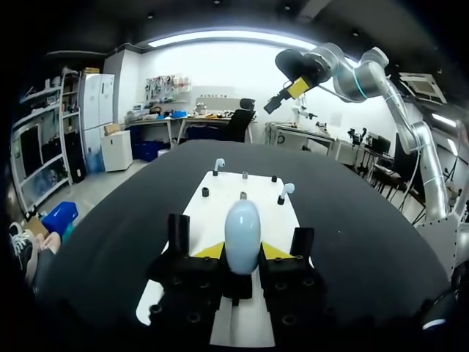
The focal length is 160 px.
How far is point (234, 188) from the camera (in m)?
0.274
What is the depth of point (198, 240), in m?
0.159
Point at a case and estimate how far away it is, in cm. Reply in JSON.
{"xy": [242, 233], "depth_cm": 9.2}
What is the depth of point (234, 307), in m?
0.097
